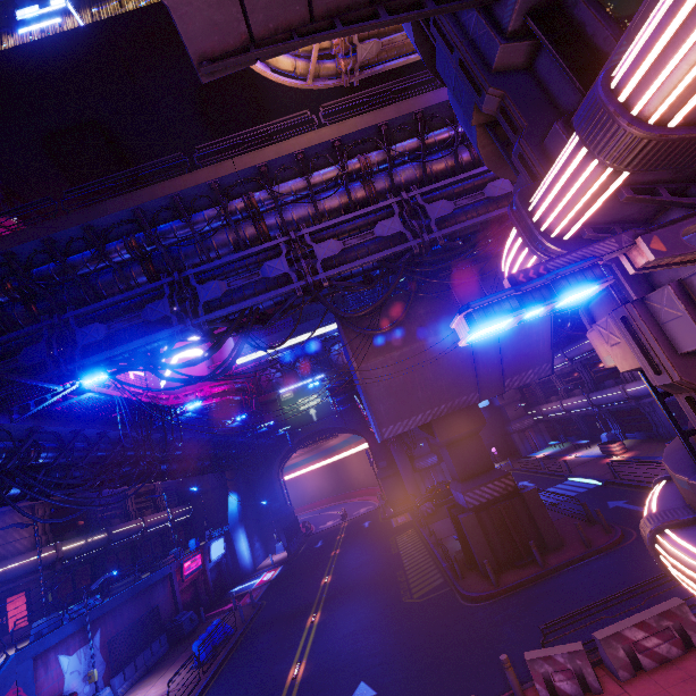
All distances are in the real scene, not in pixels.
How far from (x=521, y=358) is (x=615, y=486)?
11.7 metres

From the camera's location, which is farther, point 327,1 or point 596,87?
point 327,1

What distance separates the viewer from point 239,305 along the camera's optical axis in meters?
14.4

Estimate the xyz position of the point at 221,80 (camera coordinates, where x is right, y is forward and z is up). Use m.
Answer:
(-19.94, 57.13, 42.53)

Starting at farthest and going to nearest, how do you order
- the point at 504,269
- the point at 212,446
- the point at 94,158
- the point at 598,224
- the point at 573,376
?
the point at 94,158 > the point at 573,376 > the point at 212,446 > the point at 504,269 > the point at 598,224

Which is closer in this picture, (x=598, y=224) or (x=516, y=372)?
(x=598, y=224)

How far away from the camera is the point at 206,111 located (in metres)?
61.0

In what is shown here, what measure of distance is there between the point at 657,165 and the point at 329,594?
26993 millimetres

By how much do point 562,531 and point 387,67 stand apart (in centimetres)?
2487

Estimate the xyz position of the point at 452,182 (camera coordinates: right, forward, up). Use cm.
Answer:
(447, 1538, 710)

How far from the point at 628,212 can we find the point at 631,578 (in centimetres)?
1503

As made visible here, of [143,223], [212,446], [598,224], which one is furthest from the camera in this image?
[212,446]

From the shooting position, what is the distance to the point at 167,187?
1377 cm

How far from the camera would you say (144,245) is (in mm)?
14572

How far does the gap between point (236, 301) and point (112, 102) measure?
203ft

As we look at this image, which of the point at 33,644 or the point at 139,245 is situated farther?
the point at 33,644

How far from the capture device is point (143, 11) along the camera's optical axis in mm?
54504

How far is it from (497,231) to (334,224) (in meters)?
7.17

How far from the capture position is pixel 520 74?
5347 millimetres

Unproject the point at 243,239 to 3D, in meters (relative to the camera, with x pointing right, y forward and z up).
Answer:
(-4.46, 15.51, 4.68)

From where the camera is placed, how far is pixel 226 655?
20014 millimetres

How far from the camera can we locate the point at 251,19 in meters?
4.58

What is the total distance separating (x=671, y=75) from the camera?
261 centimetres
